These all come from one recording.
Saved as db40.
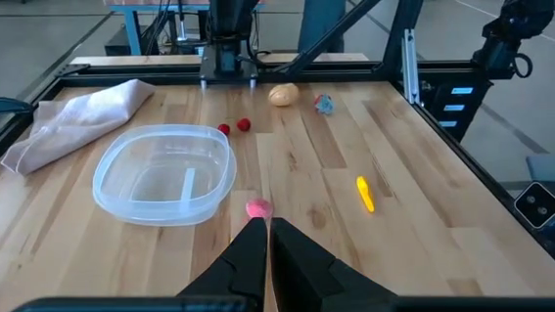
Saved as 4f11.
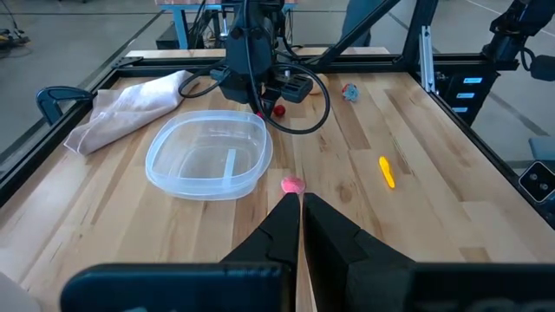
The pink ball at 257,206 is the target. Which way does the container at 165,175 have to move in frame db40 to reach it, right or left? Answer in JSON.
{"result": "right"}
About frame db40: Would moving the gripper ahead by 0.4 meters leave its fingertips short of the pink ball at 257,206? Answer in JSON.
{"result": false}
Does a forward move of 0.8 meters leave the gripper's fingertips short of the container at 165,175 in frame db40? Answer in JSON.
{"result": false}
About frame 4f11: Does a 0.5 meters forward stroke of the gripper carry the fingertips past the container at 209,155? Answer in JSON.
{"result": true}
